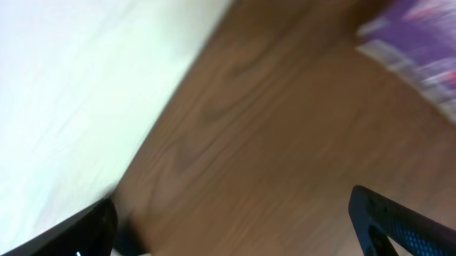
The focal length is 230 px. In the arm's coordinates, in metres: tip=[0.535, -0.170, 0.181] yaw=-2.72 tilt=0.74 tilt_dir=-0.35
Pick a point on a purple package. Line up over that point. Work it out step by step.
Purple package: at (409, 36)
Where the gripper would land: (320, 167)
Gap right in the image ≈ 0.080 m
Gap up in the image ≈ 0.125 m
Image right, in the arm's axes = (cos(yaw), sin(yaw)) = (cos(-2.72), sin(-2.72)) = (-0.912, -0.409)
Image up, in the arm's axes = (-sin(yaw), cos(yaw)) = (0.409, -0.912)
Move = gap right × image right + gap up × image up = 0.080 × (-0.912, -0.409) + 0.125 × (0.409, -0.912) = (-0.022, -0.147) m
Target = tip + move = (0.535, -0.170) + (-0.022, -0.147) = (0.513, -0.317) m
Distance to move = √((-0.022)² + (-0.147)²) = 0.149 m
Lined up already (within 0.02 m)? 0.149 ≥ 0.02, so no
